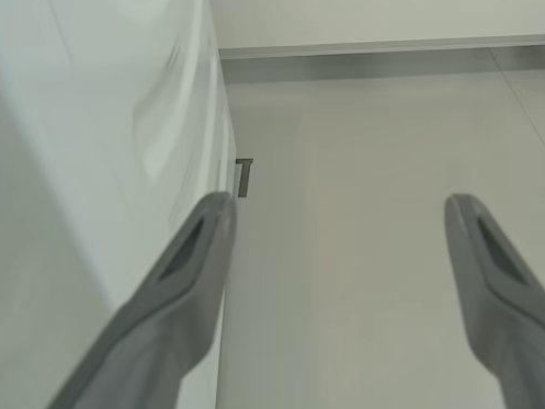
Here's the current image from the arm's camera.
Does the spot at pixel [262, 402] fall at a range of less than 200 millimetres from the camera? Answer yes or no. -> no
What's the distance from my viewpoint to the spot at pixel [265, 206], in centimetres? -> 65.3
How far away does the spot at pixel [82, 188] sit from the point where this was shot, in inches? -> 9.1
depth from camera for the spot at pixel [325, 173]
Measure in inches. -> 27.1
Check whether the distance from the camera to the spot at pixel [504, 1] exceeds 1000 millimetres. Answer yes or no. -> no
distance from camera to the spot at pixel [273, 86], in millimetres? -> 851
